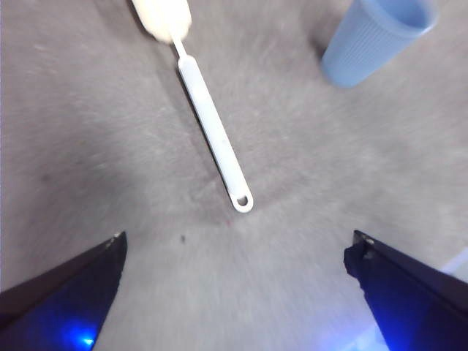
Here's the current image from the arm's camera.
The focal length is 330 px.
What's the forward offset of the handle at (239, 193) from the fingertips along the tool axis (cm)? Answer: 16.9 cm
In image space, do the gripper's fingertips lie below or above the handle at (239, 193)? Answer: below
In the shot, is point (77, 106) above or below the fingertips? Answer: above
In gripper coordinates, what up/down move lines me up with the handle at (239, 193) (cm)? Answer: down: 5.2 cm
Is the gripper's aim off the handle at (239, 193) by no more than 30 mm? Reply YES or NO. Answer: NO
